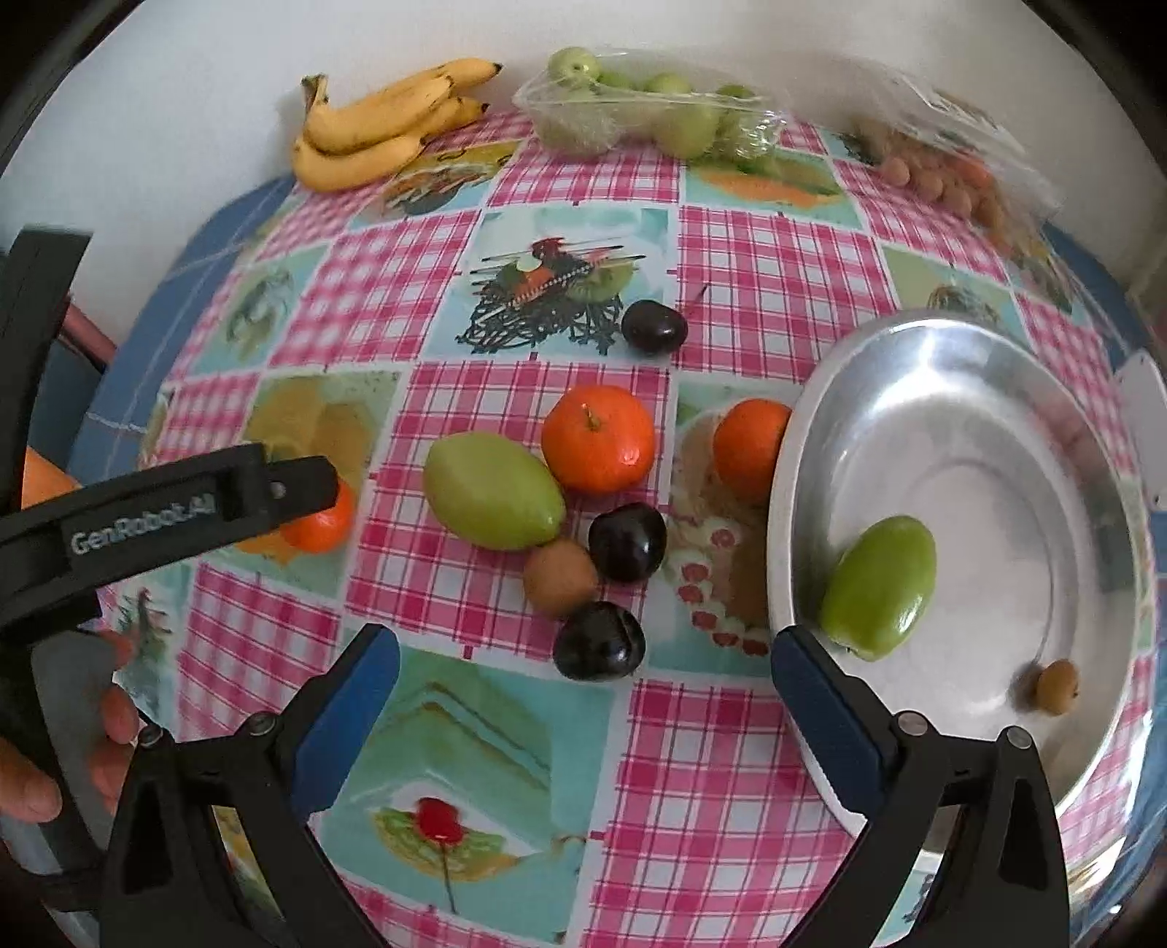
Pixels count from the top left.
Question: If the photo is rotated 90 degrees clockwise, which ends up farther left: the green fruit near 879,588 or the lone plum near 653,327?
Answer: The green fruit.

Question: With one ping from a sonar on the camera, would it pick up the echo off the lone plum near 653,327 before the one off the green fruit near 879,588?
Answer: No.

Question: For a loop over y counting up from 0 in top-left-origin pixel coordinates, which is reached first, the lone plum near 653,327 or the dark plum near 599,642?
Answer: The lone plum.

